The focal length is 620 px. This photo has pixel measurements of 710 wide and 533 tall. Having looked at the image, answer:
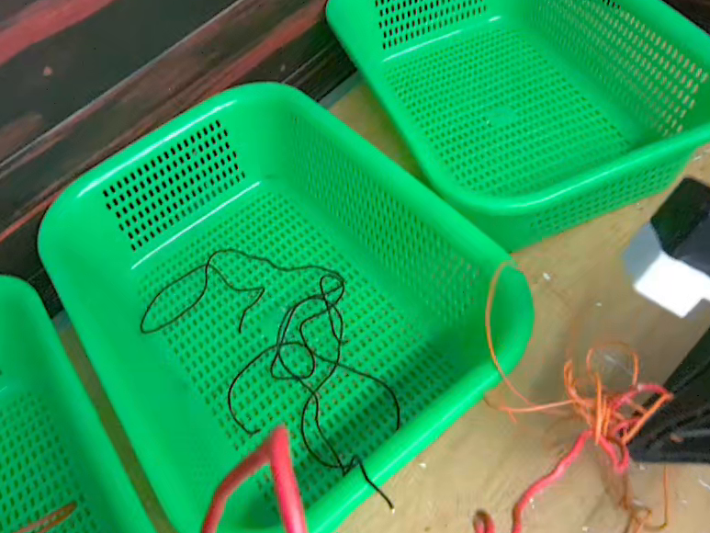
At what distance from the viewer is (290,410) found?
0.48 metres

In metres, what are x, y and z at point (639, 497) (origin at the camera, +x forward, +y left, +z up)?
(0.428, -0.183, -0.139)

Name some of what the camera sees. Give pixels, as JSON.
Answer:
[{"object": "red cable", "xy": [292, 511]}]

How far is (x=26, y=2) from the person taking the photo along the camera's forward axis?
43.5 centimetres

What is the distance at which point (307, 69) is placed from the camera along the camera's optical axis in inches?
27.58

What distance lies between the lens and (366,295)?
1.765ft

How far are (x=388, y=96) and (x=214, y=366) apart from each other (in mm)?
266

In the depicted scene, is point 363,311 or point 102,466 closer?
point 102,466

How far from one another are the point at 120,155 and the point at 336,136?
0.20 m

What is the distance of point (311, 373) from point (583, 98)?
389 mm

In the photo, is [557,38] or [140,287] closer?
[140,287]

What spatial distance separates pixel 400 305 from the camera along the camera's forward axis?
0.53m

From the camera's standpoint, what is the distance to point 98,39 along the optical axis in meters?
0.49

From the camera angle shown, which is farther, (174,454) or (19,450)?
(19,450)

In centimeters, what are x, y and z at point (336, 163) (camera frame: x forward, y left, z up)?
(53.8, 1.7, 8.5)

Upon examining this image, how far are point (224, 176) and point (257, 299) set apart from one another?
0.14 m

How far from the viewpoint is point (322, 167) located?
0.56 m

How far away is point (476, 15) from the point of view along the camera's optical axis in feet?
2.41
